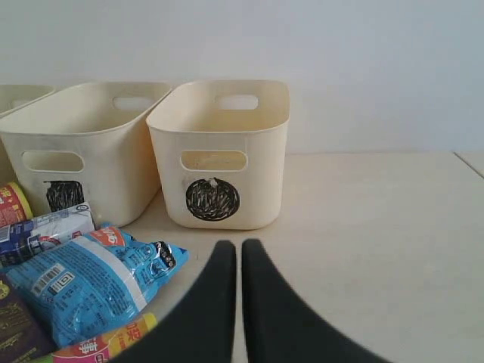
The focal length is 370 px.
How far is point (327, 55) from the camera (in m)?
0.61
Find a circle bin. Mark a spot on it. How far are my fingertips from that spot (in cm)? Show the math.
Where the fingertips would meet: pixel (239, 264), depth ≈ 12.0 cm
Circle bin: pixel (206, 147), depth ≈ 42.3 cm
Ahead = object depth − fingertip depth = 42.3 − 12.0 = 30.3 cm
Right of the fingertips ≈ -3.9 cm
Down from the fingertips ≈ -5.2 cm
Total distance = √(ahead² + right² + down²) = √(30.3² + (-3.9)² + (-5.2)²) = 31.0 cm
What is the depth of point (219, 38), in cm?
60.2
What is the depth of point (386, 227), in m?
0.49
